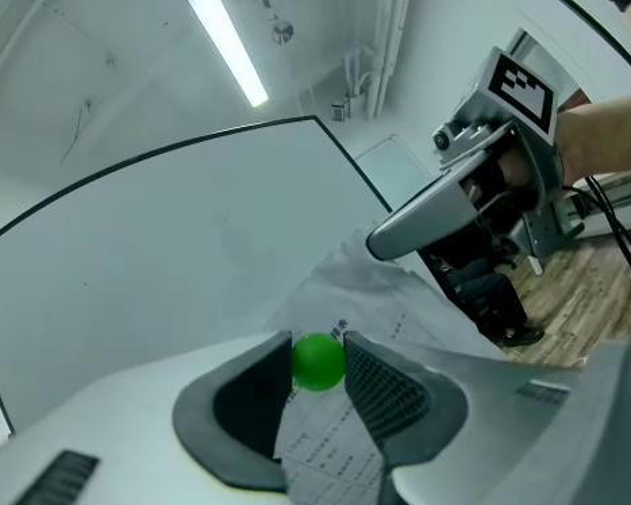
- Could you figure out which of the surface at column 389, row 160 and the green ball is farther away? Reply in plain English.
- For the surface at column 389, row 160 versus the green ball, the deeper object is the surface at column 389, row 160.
